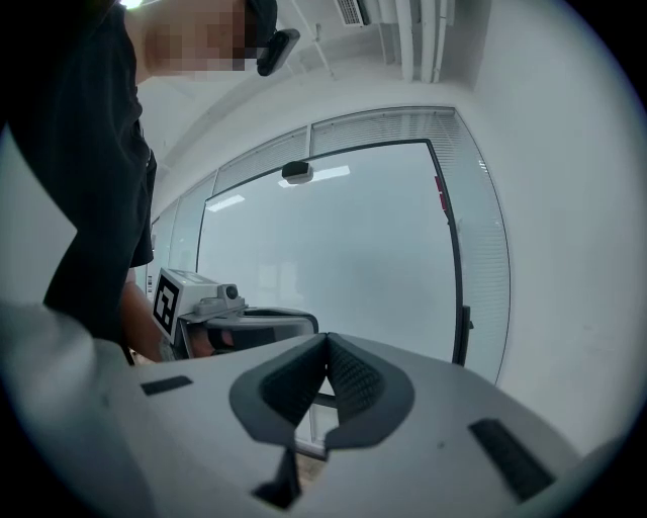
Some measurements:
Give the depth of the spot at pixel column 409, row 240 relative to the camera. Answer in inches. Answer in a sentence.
Along the camera's viewing axis, the spot at pixel column 409, row 240 is 16.9 in out.
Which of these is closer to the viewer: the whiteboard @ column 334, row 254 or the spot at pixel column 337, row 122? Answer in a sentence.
Measured from the camera, the closer of the whiteboard @ column 334, row 254 and the spot at pixel column 337, row 122 is the whiteboard @ column 334, row 254.
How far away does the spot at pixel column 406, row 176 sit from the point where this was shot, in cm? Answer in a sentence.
Seen from the camera, the spot at pixel column 406, row 176 lies at a depth of 44.7 cm.
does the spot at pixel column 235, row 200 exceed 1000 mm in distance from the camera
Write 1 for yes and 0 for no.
0
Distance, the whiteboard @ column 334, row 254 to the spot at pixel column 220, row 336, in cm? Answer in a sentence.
The distance separating the whiteboard @ column 334, row 254 and the spot at pixel column 220, row 336 is roughly 41.4 cm.
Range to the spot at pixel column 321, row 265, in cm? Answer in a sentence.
Seen from the camera, the spot at pixel column 321, row 265 lies at a depth of 51.4 cm.
